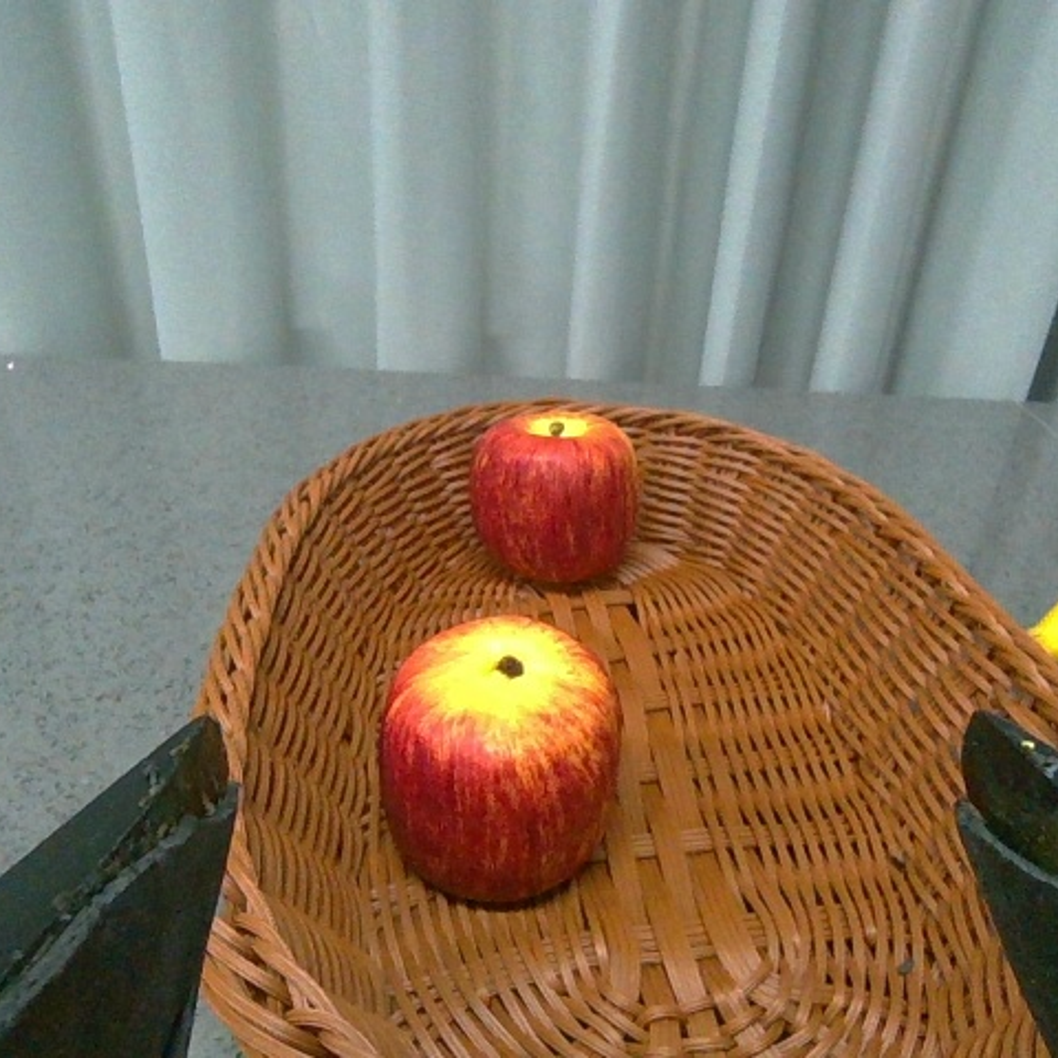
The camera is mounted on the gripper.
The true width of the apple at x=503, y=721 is 6 centimeters.
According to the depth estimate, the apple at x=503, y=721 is 22 centimeters from the camera.
